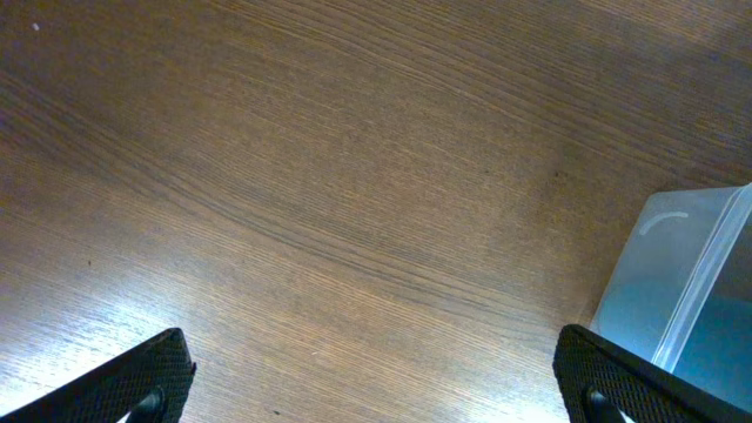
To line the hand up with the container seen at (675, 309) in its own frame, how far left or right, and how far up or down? right: 16.7 centimetres, down: 6.9 centimetres
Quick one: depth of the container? 20.9 centimetres
